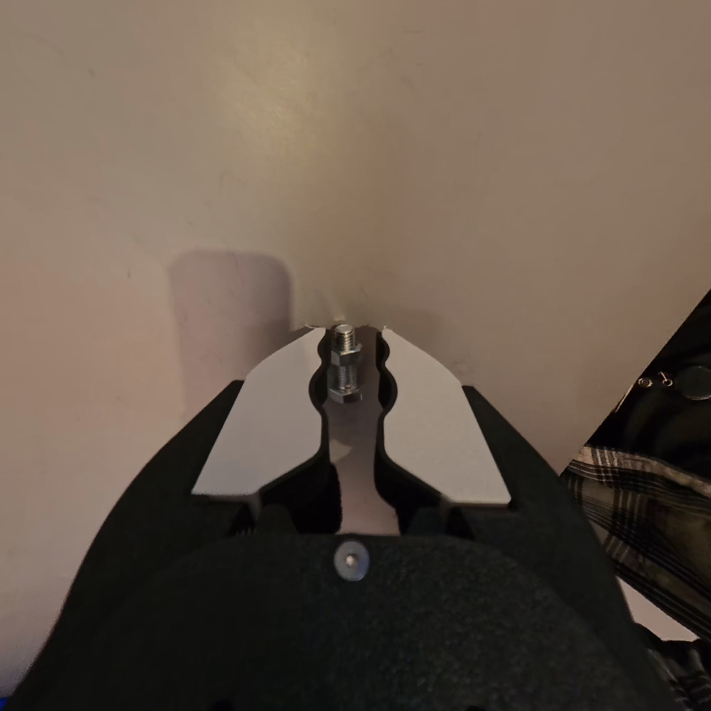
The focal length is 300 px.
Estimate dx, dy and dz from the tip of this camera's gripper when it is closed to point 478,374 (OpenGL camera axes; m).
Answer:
(0.076, -0.021, -0.040)

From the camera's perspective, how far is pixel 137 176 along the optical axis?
0.101 metres

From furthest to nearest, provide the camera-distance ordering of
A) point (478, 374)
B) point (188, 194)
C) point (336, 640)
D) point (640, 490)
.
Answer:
point (640, 490) → point (478, 374) → point (188, 194) → point (336, 640)

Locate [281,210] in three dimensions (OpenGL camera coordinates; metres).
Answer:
(-0.029, 0.057, -0.118)

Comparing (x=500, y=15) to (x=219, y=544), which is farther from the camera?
(x=500, y=15)

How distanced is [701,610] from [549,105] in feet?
1.302

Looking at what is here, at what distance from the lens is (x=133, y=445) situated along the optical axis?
0.141 m

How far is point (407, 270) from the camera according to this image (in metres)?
0.143

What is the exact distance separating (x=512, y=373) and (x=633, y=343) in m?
0.101

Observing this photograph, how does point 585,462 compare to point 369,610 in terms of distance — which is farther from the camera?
point 585,462

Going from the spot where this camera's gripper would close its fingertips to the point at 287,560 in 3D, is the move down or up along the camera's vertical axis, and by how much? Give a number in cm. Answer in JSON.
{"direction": "down", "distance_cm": 4.4}

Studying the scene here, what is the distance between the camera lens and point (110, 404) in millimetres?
130

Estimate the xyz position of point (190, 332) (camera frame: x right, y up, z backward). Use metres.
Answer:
(-0.071, 0.010, -0.127)

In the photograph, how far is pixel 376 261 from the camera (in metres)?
0.137

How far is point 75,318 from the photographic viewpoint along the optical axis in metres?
0.113

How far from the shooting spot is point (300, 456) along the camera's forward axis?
0.232 ft

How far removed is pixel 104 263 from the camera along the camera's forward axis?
0.109 m

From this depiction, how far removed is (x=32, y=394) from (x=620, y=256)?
0.301m

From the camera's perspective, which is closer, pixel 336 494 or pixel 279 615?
pixel 279 615

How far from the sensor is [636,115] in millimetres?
142

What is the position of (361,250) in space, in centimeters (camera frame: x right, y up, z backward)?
(0.3, 4.7, -13.3)

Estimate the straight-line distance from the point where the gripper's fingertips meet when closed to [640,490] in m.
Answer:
0.327

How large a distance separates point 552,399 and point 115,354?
25.9 centimetres

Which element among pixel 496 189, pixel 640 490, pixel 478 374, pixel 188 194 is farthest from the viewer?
pixel 640 490

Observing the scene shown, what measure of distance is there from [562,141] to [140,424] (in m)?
0.234

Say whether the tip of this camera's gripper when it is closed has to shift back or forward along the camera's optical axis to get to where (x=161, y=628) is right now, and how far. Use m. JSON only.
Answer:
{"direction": "back", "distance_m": 0.102}

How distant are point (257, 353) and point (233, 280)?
0.112ft
